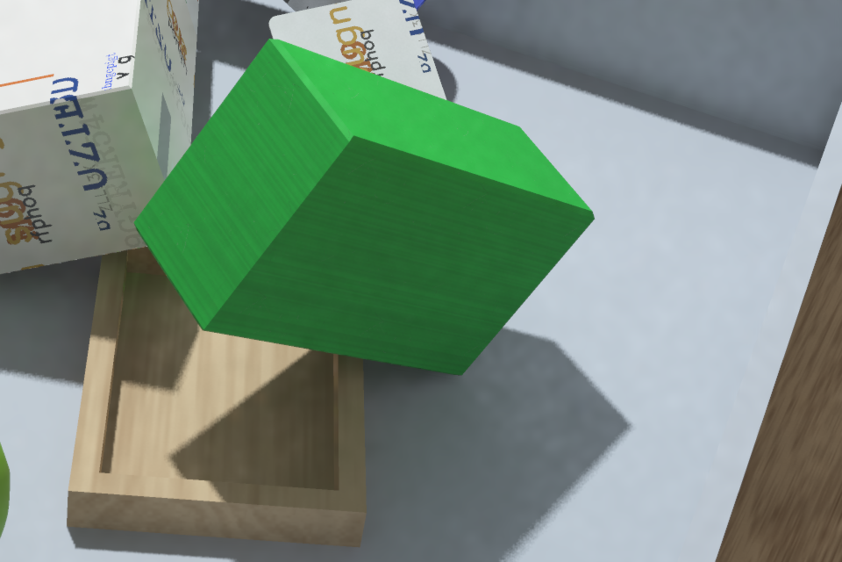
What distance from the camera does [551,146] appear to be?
2.322ft

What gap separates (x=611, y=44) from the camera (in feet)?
2.422

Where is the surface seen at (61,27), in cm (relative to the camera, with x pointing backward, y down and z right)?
(-58.1, -7.8, -11.1)

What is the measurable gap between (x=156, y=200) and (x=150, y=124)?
0.145 ft

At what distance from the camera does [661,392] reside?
609 mm

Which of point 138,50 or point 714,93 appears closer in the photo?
point 138,50

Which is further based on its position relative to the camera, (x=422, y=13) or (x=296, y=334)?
(x=422, y=13)

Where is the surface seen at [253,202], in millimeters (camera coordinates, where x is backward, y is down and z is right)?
(-506, -21, -45)

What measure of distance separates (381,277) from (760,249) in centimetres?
19.3

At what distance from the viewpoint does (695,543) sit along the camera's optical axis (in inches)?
18.03

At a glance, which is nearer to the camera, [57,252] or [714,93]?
[57,252]

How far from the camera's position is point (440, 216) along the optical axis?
53.3 cm

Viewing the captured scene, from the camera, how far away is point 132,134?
1.835 ft

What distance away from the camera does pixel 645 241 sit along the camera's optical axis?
670 mm

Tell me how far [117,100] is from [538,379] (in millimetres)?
162

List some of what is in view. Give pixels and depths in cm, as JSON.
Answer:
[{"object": "tray", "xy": [211, 425], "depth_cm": 56.3}]

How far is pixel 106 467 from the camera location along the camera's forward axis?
54.3cm

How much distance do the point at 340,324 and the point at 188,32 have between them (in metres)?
0.162
